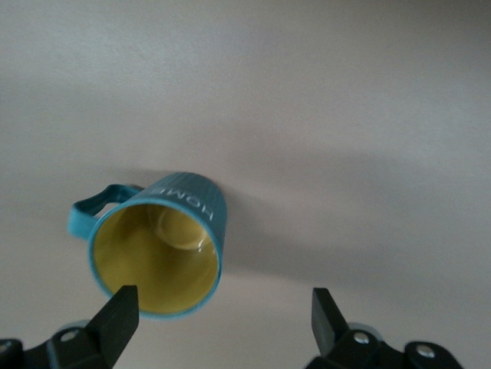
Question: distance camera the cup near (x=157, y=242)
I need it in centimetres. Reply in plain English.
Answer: Around 26.0 centimeters.

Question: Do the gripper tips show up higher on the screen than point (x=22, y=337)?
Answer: Yes.

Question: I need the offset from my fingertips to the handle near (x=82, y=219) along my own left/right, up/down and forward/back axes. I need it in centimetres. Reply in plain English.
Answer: Estimate: 9.5 centimeters to the left, 3.5 centimeters up and 3.2 centimeters forward.

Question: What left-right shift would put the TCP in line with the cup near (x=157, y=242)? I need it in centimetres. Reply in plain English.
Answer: Looks like 6.7 centimeters to the left.

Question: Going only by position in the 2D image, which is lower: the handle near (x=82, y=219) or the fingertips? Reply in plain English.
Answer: The fingertips are lower in the 2D image.

